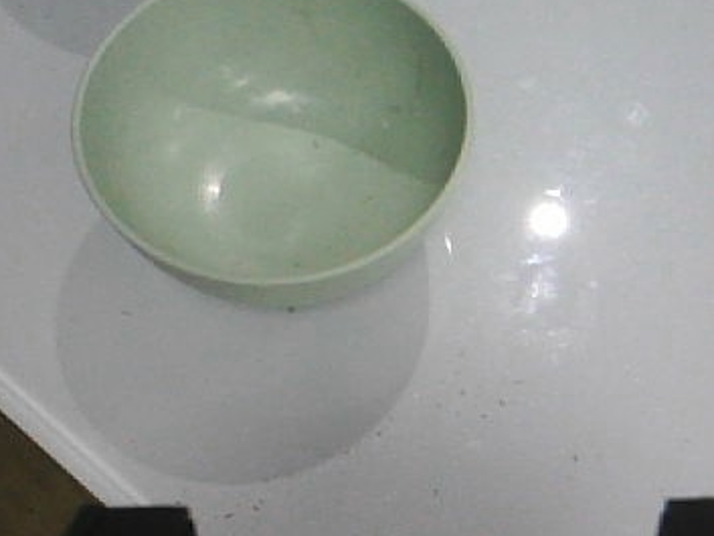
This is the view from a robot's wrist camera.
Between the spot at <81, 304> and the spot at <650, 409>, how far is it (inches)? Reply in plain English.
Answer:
From the spot at <650, 409> to the spot at <81, 304> it is 8.2 inches.
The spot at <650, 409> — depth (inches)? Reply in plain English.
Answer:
Judging by eye, the spot at <650, 409> is 13.7 inches from the camera.
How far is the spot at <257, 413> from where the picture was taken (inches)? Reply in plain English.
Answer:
Seen from the camera, the spot at <257, 413> lies at a depth of 13.7 inches.
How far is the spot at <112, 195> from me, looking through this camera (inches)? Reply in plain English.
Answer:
Along the camera's viewing axis, the spot at <112, 195> is 13.1 inches out.
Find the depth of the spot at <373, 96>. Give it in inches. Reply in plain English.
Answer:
The photo places the spot at <373, 96> at a depth of 15.0 inches.
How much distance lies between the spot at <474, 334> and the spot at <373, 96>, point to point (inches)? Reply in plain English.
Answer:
The distance from the spot at <474, 334> to the spot at <373, 96> is 3.9 inches.
